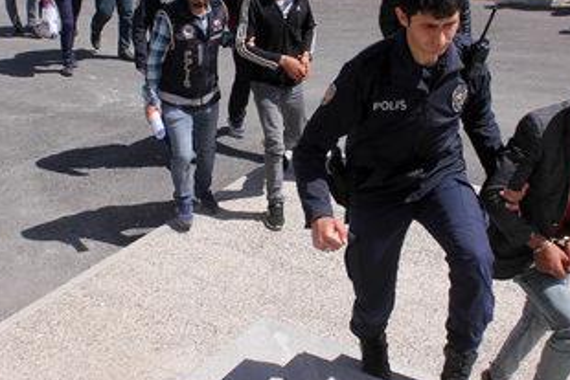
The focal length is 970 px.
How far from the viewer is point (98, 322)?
218 inches

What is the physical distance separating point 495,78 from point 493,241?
267 inches

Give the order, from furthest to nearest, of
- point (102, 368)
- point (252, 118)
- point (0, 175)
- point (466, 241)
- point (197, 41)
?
point (252, 118) → point (0, 175) → point (197, 41) → point (102, 368) → point (466, 241)

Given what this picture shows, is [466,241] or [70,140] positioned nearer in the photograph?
[466,241]

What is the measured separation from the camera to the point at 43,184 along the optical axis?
7.63m

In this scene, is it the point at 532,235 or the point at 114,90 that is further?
the point at 114,90

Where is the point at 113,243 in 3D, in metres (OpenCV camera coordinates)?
(-1.19, 0.37, 6.67)

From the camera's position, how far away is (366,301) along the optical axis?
4.25 metres

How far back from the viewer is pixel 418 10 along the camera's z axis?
3.65 metres

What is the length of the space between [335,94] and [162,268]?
259 centimetres

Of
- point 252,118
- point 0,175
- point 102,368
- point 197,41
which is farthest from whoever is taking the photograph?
point 252,118

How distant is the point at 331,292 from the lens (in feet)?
19.4

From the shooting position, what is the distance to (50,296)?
5.79 m

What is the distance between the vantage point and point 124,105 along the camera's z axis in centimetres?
961

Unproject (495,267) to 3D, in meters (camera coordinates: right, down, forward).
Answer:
(0.87, 0.32, 4.09)

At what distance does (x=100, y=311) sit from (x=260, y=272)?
1065mm

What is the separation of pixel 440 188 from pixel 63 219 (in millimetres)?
3781

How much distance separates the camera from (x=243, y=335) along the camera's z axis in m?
4.81

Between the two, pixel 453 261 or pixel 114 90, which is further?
pixel 114 90

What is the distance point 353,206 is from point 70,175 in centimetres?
422

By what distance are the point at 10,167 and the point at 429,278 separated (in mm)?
3752

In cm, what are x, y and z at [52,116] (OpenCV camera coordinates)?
(-226, -71, 924)

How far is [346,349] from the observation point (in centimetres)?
495
